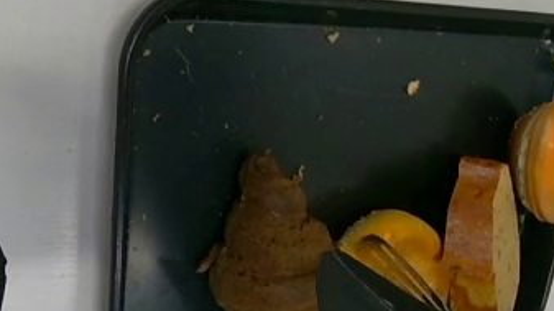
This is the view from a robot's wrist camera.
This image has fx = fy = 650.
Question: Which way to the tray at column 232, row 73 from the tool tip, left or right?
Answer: right

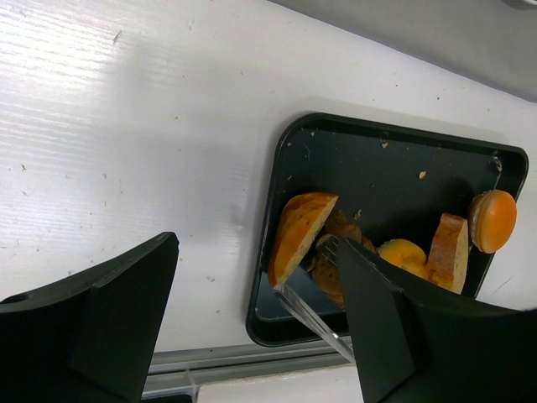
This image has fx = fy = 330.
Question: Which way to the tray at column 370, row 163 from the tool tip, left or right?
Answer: right

